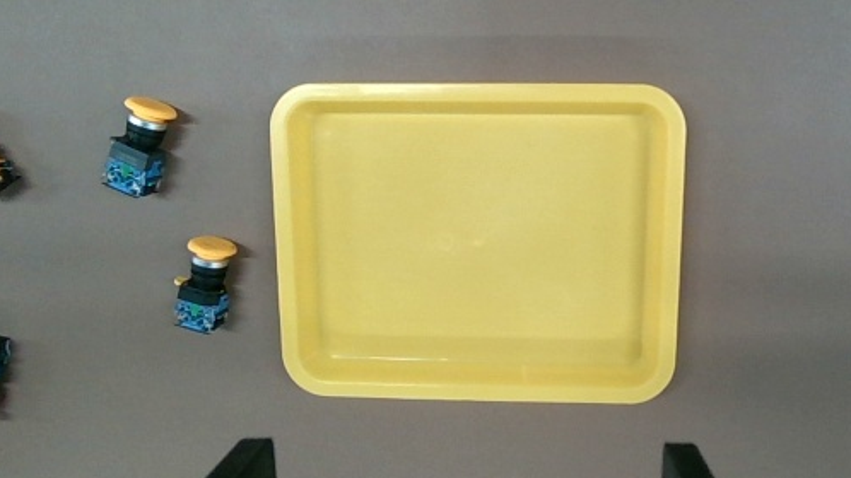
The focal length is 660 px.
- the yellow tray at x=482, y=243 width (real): 33.4 centimetres
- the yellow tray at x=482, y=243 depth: 56.9 centimetres
